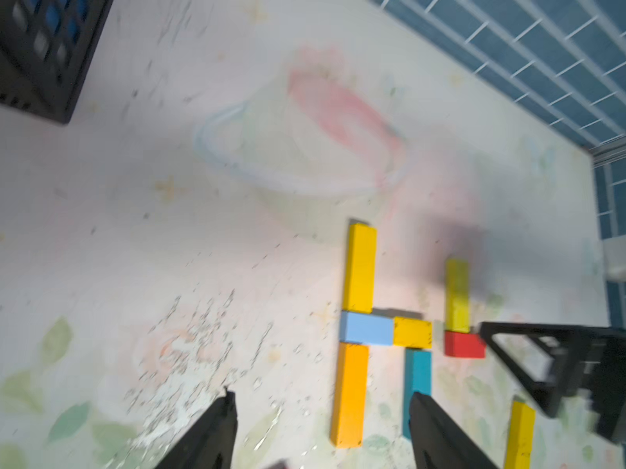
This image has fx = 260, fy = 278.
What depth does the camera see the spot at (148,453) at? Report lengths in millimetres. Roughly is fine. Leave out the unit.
198
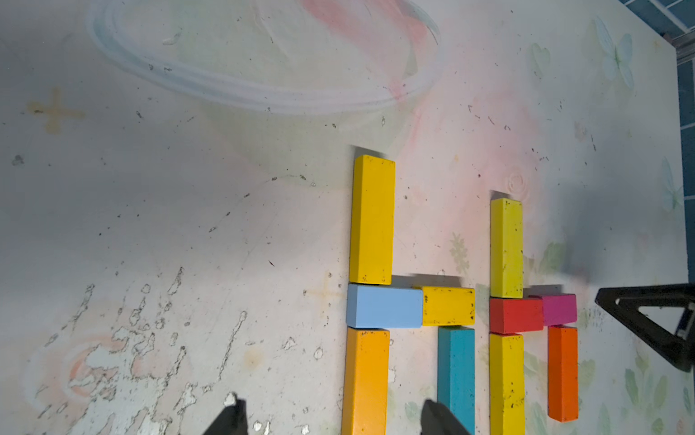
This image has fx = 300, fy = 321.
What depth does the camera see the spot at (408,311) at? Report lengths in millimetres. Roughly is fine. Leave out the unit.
232
